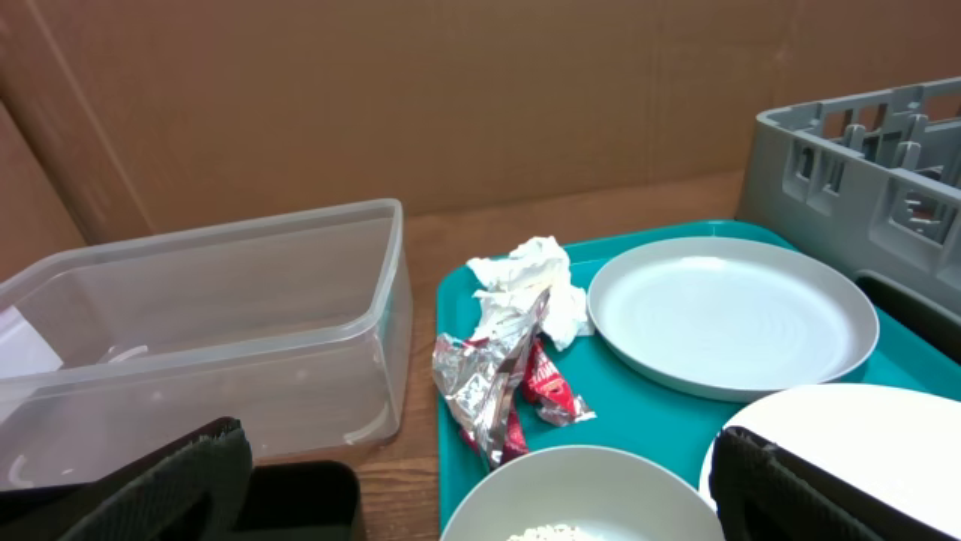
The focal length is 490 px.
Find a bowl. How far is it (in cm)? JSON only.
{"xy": [589, 487], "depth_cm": 22.8}
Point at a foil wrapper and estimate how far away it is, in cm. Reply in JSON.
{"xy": [478, 365], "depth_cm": 29.3}
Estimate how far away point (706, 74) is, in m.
0.548
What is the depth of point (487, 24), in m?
0.524
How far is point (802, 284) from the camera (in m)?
0.371
